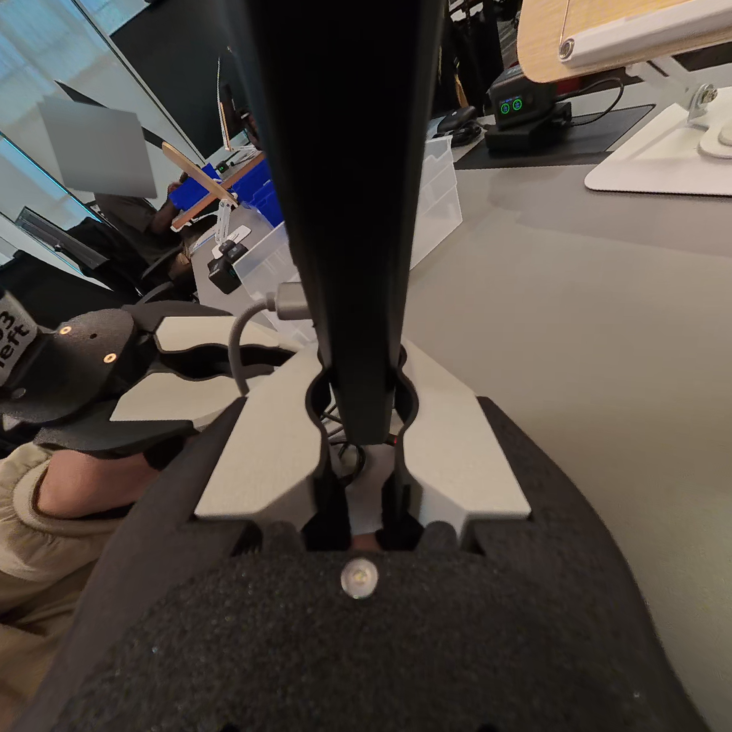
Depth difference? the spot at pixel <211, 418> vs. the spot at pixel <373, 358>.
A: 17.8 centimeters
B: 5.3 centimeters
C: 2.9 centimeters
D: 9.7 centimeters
B

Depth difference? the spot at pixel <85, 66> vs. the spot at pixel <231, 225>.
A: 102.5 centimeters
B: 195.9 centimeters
B

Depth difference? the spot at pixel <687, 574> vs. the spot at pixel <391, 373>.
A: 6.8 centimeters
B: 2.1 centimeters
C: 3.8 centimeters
C

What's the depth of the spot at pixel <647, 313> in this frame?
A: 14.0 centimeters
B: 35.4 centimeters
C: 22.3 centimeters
C

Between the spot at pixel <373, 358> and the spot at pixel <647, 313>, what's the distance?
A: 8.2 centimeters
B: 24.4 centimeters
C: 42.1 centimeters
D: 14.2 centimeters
B

